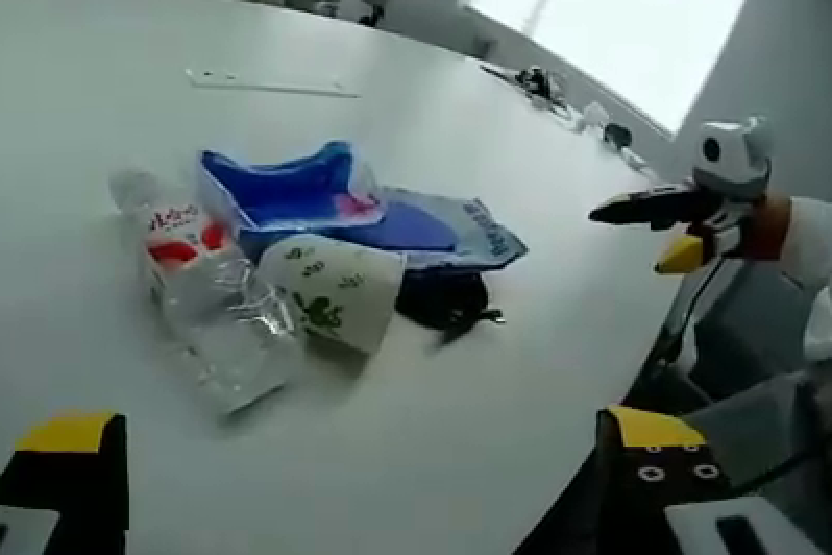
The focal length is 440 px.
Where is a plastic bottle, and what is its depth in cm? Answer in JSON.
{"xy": [203, 293], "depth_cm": 21.5}
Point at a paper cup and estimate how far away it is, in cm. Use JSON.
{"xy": [334, 288], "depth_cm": 24.6}
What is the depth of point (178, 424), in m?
0.19
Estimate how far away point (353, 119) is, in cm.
60.4
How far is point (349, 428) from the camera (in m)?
0.23
